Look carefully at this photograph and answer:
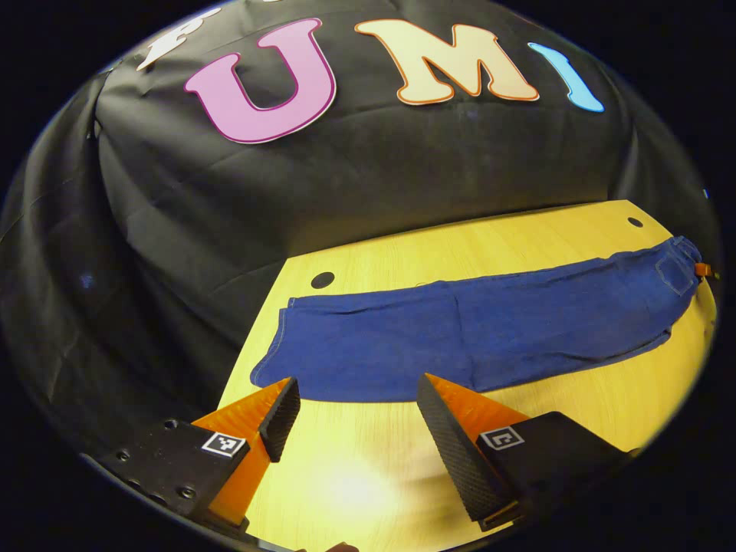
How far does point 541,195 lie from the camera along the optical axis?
1.515 ft

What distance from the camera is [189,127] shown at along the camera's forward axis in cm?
33.4

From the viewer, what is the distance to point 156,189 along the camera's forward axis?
412 millimetres

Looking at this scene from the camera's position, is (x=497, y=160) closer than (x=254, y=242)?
Yes

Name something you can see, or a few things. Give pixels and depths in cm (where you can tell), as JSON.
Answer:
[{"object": "cuffs", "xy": [274, 345], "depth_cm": 39.4}, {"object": "yellow wooden table", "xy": [355, 474]}, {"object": "waist", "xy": [681, 261]}]

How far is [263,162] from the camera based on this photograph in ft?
1.39

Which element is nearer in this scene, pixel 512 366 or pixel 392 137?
pixel 512 366

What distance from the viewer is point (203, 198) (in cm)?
46.3

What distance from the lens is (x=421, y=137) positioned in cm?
39.0

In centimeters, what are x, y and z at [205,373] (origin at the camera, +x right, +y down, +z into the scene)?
(-51.5, 35.6, 60.1)

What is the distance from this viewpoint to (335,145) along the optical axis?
405mm

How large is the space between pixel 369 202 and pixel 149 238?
2.069 ft

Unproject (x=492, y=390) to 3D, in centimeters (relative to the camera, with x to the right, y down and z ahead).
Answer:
(14.7, 14.9, 23.0)

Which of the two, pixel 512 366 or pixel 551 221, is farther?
pixel 551 221

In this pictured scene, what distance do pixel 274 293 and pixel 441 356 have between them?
0.41 metres

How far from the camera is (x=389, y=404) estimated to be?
26.0 centimetres

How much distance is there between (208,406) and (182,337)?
0.882 feet

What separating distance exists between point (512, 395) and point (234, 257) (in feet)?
2.22
